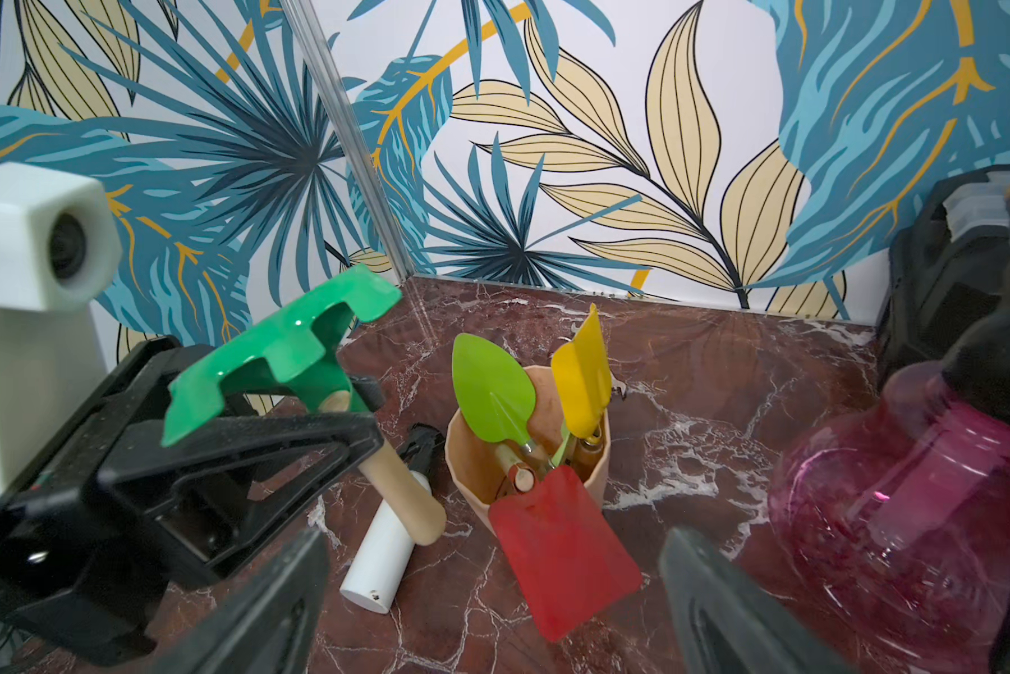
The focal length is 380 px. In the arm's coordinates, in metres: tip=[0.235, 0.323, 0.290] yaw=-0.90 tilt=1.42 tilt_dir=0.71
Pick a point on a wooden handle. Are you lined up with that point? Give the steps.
Wooden handle: pixel (419, 511)
Going straight down, the gripper lands: below the image
Gap right in the image ~ -0.057 m
Gap up in the image ~ 0.057 m
Image right, in the arm's axes = (cos(yaw), sin(yaw)) = (cos(-0.90), sin(-0.90)) = (0.622, -0.783)
Image up, in the arm's axes = (-sin(yaw), cos(yaw)) = (0.783, 0.622)
Move = gap right * image right + gap up * image up = -0.057 * (0.622, -0.783) + 0.057 * (0.783, 0.622) = (0.009, 0.080) m
Goal = tip + move = (0.235, 0.323) + (0.009, 0.080) = (0.244, 0.403) m
Length of the move = sqrt(0.009**2 + 0.080**2) = 0.081 m
Lined up (within 0.02 m)? 0.081 >= 0.02, so no
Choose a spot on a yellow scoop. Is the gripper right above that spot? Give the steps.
Yellow scoop: pixel (579, 361)
Going straight down, the gripper lands: below the image
Gap right in the image ~ 0.039 m
Gap up in the image ~ 0.147 m
Image right, in the arm's axes = (cos(yaw), sin(yaw)) = (cos(-0.90), sin(-0.90)) = (0.622, -0.783)
Image up, in the arm's axes = (-sin(yaw), cos(yaw)) = (0.783, 0.622)
Move = gap right * image right + gap up * image up = 0.039 * (0.622, -0.783) + 0.147 * (0.783, 0.622) = (0.139, 0.061) m
Goal = tip + move = (0.235, 0.323) + (0.139, 0.061) = (0.374, 0.384) m
Length of the move = sqrt(0.139**2 + 0.061**2) = 0.152 m
Lined up (within 0.02 m)? 0.152 >= 0.02, so no
